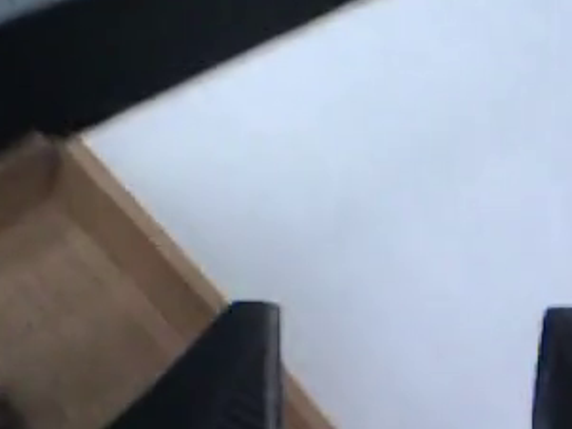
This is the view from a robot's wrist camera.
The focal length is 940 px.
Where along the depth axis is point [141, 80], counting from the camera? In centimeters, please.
About 38.5 cm
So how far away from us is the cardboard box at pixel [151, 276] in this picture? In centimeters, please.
About 33.1 cm
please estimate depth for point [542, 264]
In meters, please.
About 0.382 m
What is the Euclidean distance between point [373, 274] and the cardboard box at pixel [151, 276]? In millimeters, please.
About 88 mm
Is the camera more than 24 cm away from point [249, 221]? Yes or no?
Yes
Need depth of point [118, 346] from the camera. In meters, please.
About 0.343 m
